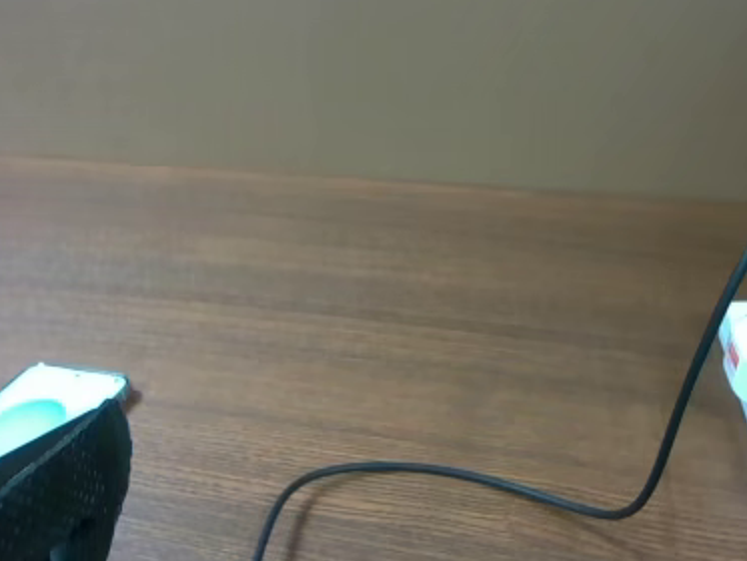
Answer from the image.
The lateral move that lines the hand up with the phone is 220 millimeters left.
